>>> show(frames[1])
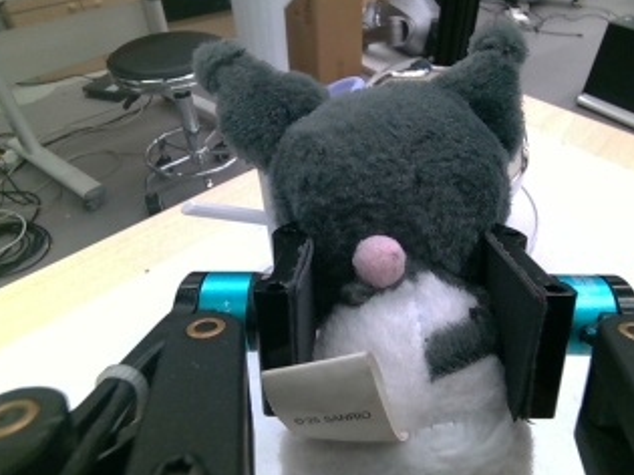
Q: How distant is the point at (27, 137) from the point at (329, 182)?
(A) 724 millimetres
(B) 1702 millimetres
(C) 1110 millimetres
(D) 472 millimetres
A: (B)
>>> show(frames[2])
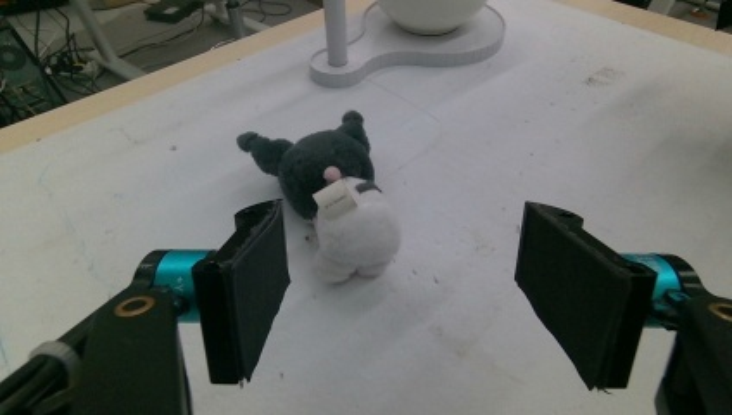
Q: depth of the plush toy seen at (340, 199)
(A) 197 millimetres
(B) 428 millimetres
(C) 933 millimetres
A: (A)
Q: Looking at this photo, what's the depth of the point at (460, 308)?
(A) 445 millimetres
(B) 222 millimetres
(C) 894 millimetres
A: (B)
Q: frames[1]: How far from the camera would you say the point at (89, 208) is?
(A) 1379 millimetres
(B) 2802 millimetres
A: (A)
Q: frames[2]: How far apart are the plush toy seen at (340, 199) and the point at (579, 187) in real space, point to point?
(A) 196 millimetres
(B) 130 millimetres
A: (A)
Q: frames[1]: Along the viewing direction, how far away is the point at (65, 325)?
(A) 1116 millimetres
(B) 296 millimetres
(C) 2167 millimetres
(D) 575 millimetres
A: (B)
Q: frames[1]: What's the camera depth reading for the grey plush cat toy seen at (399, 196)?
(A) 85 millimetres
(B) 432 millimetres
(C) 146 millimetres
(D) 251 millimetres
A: (A)
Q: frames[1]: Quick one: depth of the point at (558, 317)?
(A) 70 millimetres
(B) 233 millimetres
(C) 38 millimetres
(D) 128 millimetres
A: (A)
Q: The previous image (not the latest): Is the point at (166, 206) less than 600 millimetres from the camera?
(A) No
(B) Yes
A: (A)
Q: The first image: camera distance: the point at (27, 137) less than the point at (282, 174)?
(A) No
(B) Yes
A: (A)
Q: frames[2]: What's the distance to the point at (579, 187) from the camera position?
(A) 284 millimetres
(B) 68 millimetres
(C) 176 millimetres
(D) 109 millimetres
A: (A)
